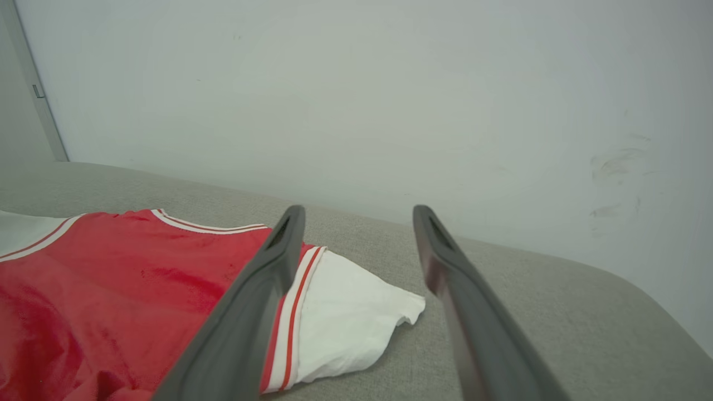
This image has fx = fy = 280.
Q1. Checking: how far is the surface at (587,202) from my camera right now? Use a full sentence.
A1. The surface at (587,202) lies at roughly 49.9 cm from the camera.

Q2. Less than 200 cm from the camera: is that where the surface at (61,147) is?
A2. yes

Q3. Need depth of the surface at (298,83) from the camera. Use a full sentence.
A3. Measured from the camera, the surface at (298,83) is 54.3 cm away.

Q4. What distance separates the surface at (496,228) from the surface at (635,101)? Use a full sentence.
A4. The segment joining the surface at (496,228) and the surface at (635,101) has a length of 31.1 cm.

